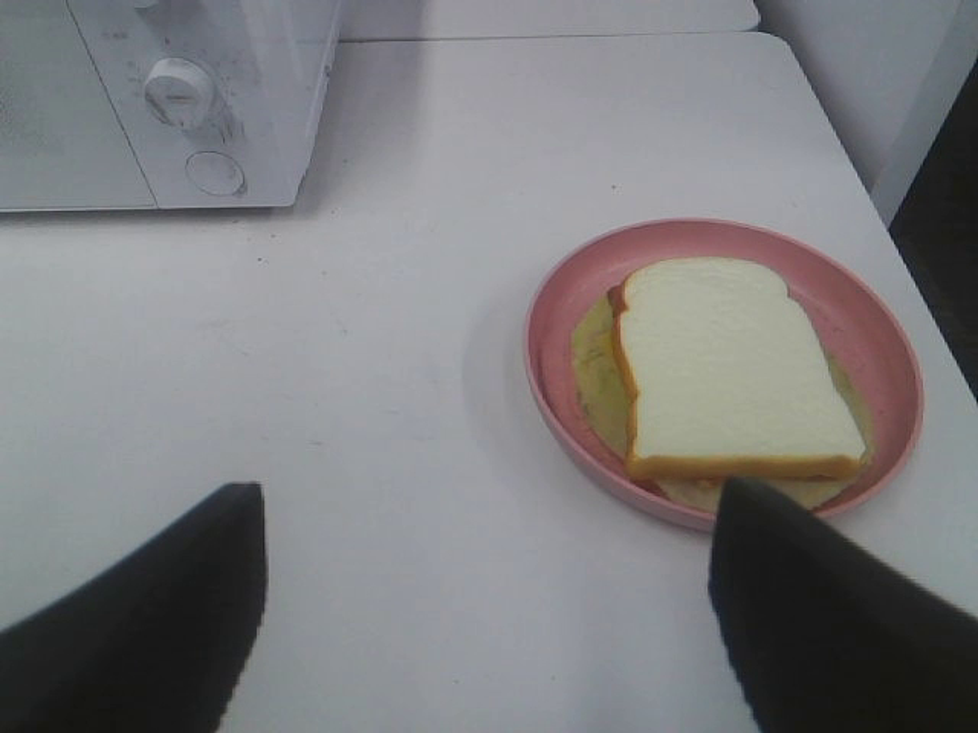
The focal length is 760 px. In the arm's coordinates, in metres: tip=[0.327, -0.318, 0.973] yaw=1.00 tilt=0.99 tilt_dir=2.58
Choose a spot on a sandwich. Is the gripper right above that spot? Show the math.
Sandwich: pixel (737, 376)
Where the gripper would land: below the image
Error right in the image ≈ 0.128 m
Error up in the image ≈ 0.161 m
Image right, in the arm's axes = (cos(yaw), sin(yaw)) = (cos(1.00), sin(1.00)) = (0.540, 0.841)
Image up, in the arm's axes = (-sin(yaw), cos(yaw)) = (-0.841, 0.540)
Move = error right × image right + error up × image up = 0.128 × (0.540, 0.841) + 0.161 × (-0.841, 0.540) = (-0.066, 0.195) m
Goal = tip + move = (0.327, -0.318) + (-0.066, 0.195) = (0.261, -0.123) m
Distance to move = √((-0.066)² + 0.195²) = 0.206 m
Lined up (within 0.02 m)? 0.206 ≥ 0.02, so no
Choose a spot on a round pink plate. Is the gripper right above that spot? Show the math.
Round pink plate: pixel (553, 382)
Where the gripper would land: below the image
Error right in the image ≈ 0.041 m
Error up in the image ≈ 0.183 m
Image right, in the arm's axes = (cos(yaw), sin(yaw)) = (cos(1.00), sin(1.00)) = (0.540, 0.841)
Image up, in the arm's axes = (-sin(yaw), cos(yaw)) = (-0.841, 0.540)
Move = error right × image right + error up × image up = 0.041 × (0.540, 0.841) + 0.183 × (-0.841, 0.540) = (-0.132, 0.133) m
Goal = tip + move = (0.327, -0.318) + (-0.132, 0.133) = (0.195, -0.185) m
Distance to move = √((-0.132)² + 0.133²) = 0.187 m
Lined up (within 0.02 m)? 0.187 ≥ 0.02, so no
